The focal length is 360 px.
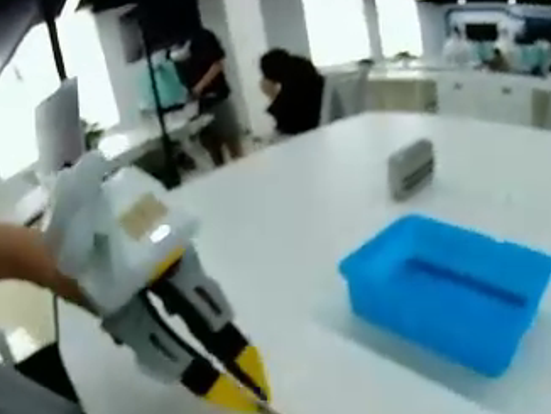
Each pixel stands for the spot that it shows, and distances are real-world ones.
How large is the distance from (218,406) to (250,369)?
0.055m

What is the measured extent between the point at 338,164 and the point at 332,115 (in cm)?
128.4

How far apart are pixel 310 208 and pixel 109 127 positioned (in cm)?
436.3

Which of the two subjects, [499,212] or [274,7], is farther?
[274,7]

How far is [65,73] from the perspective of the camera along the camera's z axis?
2.635 ft

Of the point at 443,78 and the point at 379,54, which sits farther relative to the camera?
the point at 379,54

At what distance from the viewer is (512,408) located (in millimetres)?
185

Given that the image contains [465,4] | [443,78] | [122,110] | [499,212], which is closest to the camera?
[499,212]

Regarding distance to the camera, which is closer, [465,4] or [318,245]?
[318,245]

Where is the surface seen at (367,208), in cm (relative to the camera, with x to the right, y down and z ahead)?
(13.8, 0.1, 52.9)

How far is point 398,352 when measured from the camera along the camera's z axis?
268 millimetres

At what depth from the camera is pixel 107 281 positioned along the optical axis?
0.160m

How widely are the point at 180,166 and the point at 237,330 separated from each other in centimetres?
231.1

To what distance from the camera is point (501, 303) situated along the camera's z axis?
0.929 feet

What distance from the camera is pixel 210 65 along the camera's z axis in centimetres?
240.3

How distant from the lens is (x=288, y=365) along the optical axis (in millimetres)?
284

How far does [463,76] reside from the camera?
2.424 metres

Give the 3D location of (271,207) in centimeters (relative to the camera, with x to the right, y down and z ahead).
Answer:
(-0.7, 0.0, 61.1)

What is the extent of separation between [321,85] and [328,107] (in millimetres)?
140

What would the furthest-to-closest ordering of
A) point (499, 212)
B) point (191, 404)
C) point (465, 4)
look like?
point (465, 4), point (499, 212), point (191, 404)

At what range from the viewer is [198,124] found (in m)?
2.393

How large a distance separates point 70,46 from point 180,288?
15.308ft

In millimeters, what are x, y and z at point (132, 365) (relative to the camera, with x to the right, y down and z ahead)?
(-154, 156, 325)
